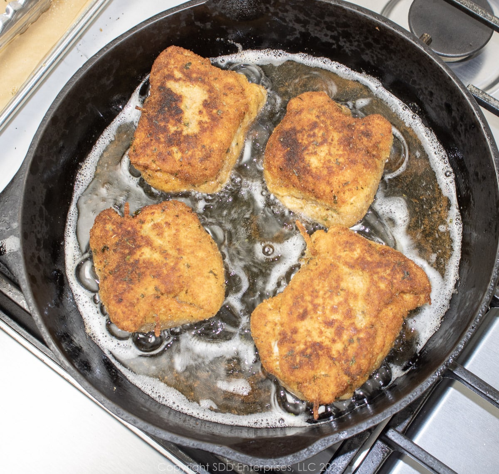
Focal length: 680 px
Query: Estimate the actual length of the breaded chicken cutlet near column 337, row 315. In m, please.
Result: 0.108 meters
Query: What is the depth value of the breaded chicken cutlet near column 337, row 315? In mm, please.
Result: 415 millimeters
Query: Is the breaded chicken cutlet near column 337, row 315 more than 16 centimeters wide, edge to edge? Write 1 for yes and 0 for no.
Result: 0
